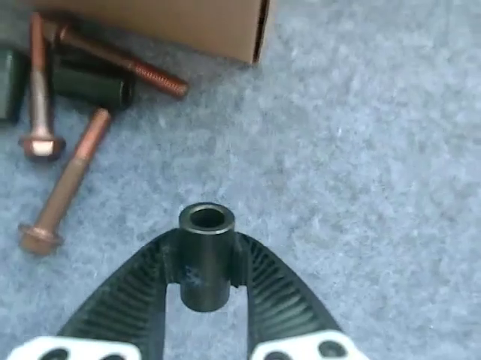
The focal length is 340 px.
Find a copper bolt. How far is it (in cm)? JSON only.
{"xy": [57, 33], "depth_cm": 17.0}
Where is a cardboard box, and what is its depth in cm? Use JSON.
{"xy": [224, 28], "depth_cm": 13.8}
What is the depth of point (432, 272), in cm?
16.5
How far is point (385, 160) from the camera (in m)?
0.166
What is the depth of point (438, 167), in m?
0.165
